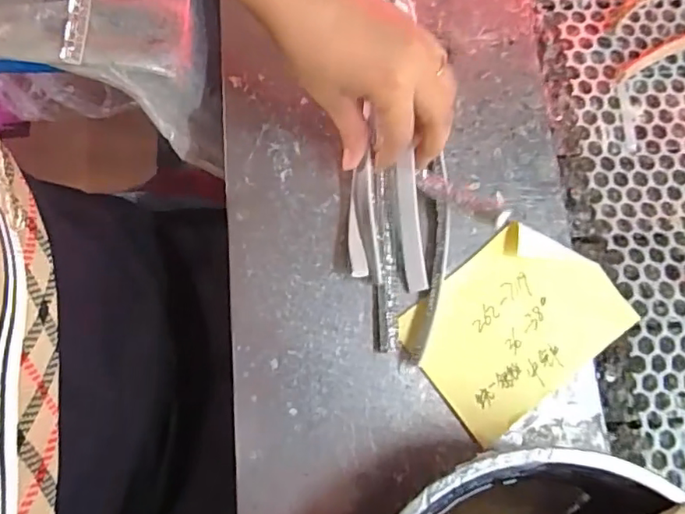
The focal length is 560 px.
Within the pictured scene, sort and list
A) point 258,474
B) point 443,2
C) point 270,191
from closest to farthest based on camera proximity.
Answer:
point 258,474 < point 270,191 < point 443,2

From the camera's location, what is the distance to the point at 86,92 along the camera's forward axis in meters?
0.689

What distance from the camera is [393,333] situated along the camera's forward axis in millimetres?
364

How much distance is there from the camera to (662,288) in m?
0.405

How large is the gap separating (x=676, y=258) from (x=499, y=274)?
0.447ft

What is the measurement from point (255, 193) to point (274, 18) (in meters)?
0.125

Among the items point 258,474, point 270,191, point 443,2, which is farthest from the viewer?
point 443,2

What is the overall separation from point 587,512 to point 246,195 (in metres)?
0.291

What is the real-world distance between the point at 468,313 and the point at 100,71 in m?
0.308

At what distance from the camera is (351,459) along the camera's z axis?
1.168 feet

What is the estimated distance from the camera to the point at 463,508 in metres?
0.331

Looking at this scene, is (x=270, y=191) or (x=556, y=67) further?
(x=556, y=67)

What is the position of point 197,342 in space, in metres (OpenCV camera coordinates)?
(-0.123, 0.072, 0.470)

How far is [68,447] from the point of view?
0.260m

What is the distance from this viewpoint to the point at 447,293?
37.8 centimetres

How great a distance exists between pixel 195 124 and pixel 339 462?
286 millimetres

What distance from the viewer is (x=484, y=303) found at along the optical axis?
1.245 ft

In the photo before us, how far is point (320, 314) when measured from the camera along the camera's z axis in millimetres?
372

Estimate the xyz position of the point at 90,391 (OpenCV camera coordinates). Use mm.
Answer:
(-129, 68, 283)

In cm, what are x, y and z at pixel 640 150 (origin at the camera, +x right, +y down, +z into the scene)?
(22.6, -8.2, 44.1)

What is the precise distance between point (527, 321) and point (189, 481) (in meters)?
0.285

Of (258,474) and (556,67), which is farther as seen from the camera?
(556,67)

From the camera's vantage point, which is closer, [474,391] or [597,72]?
[474,391]
